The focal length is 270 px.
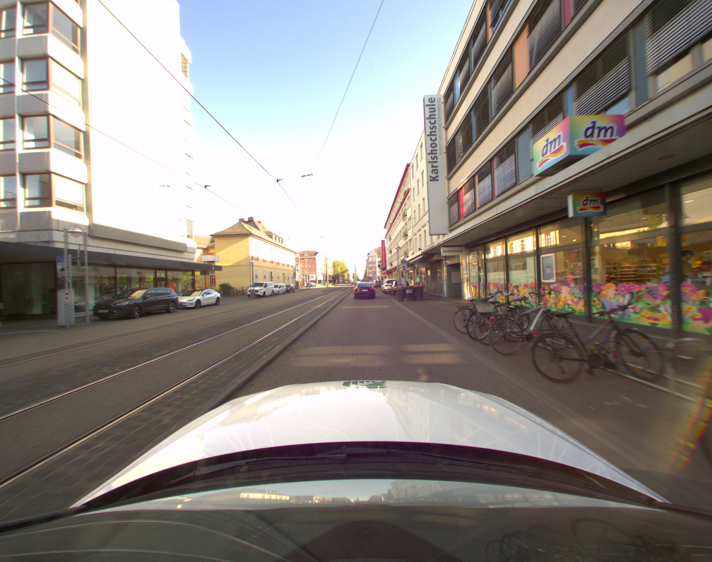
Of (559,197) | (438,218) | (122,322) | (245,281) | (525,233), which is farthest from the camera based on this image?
(245,281)

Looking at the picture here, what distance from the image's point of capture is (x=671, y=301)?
216 inches

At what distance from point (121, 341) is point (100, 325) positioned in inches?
284

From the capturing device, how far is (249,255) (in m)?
39.5

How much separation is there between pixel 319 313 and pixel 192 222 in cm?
2221

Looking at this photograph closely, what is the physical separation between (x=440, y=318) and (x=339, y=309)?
20.1 feet

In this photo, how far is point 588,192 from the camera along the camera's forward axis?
6476 millimetres

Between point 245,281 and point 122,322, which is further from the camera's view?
point 245,281

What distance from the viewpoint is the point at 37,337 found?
960 centimetres

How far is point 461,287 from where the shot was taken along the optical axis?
20.2 metres

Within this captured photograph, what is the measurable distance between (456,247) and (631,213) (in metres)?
9.28

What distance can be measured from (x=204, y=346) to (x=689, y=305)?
1032 centimetres

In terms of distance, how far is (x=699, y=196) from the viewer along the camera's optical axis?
5.73 metres

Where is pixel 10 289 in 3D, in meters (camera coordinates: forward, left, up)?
(15.41, 20.27, -0.59)

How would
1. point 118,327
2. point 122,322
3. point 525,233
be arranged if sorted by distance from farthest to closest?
point 122,322, point 118,327, point 525,233

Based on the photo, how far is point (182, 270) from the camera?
2510cm

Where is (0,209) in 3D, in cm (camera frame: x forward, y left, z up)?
(1484, 2007, 385)

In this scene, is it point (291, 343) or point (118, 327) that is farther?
point (118, 327)

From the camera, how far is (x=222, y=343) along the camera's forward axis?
6542 mm

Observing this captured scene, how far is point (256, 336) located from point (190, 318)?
27.3 feet

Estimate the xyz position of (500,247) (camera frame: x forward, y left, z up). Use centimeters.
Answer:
(1444, -756, 173)

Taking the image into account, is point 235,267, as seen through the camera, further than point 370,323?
Yes

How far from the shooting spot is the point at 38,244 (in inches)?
584
